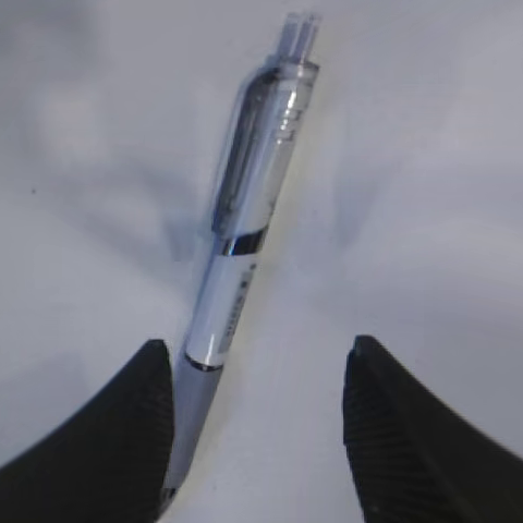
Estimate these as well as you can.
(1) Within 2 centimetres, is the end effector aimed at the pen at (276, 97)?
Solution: No.
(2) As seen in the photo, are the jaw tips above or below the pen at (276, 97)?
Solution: In the photo, the jaw tips are below the pen at (276, 97).
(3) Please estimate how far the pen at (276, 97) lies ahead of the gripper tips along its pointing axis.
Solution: Close to 3.5 centimetres.
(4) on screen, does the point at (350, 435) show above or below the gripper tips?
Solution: In the image, the point at (350, 435) is below the gripper tips.
